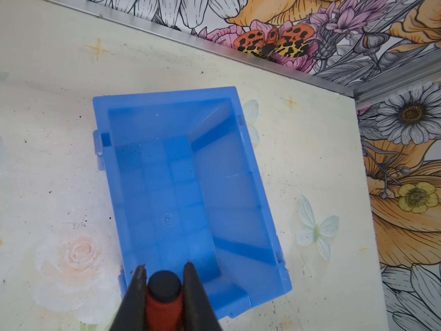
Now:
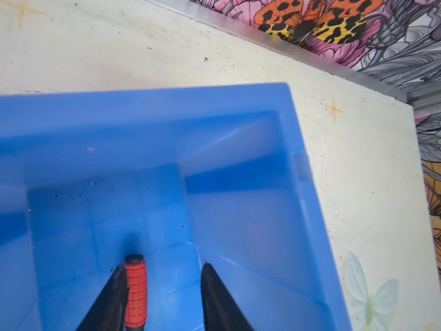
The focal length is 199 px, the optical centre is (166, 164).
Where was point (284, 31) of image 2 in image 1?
[255, 50]
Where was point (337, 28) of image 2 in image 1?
[290, 47]
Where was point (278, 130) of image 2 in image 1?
[231, 105]
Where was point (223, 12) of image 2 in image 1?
[213, 40]
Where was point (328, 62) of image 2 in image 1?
[289, 70]
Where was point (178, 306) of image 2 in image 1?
[190, 215]
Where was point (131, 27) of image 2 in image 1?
[156, 56]
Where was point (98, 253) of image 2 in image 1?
[146, 182]
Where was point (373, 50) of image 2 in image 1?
[319, 60]
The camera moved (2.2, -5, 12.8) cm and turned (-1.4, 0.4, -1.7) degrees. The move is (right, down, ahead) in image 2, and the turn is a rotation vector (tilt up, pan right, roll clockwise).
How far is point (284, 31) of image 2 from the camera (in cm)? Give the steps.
Same point in image 1: (255, 50)
Lens distortion: small, but non-square pixels can throw off triangulation
Depth by eye ≈ 28.5 cm
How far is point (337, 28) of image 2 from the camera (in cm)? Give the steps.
Same point in image 1: (290, 47)
Lens distortion: small, but non-square pixels can throw off triangulation
Depth by eye ≈ 27.3 cm
